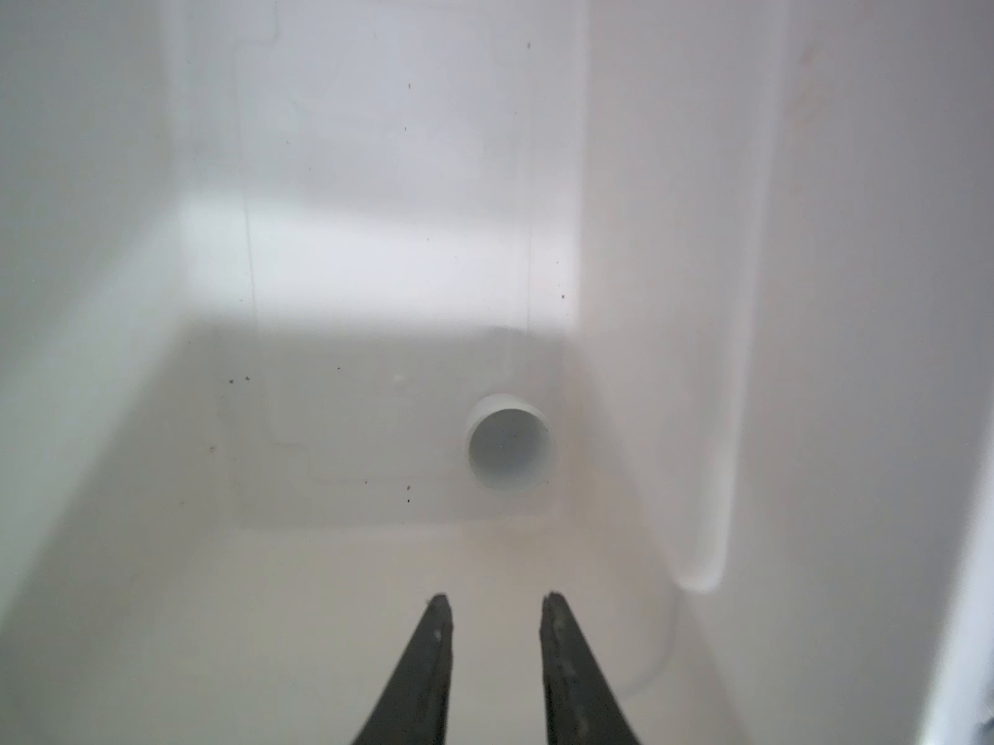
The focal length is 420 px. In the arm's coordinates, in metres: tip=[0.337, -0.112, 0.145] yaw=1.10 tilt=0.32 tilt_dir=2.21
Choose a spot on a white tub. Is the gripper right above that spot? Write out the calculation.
White tub: pixel (250, 228)
Where the gripper would land: (450, 432)
Offset right in the picture ≈ -0.095 m
Offset up in the picture ≈ 0.100 m
Picture right, in the arm's axes = (cos(yaw), sin(yaw)) = (cos(1.10), sin(1.10)) = (0.454, 0.891)
Picture up, in the arm's axes = (-sin(yaw), cos(yaw)) = (-0.891, 0.454)
Move = offset right · picture right + offset up · picture up = -0.095 · (0.454, 0.891) + 0.100 · (-0.891, 0.454) = (-0.132, -0.039) m
Goal = tip + move = (0.337, -0.112) + (-0.132, -0.039) = (0.205, -0.151) m
Distance to move = √((-0.132)² + (-0.039)²) = 0.138 m
Lined up (within 0.02 m)? 0.138 ≥ 0.02, so no
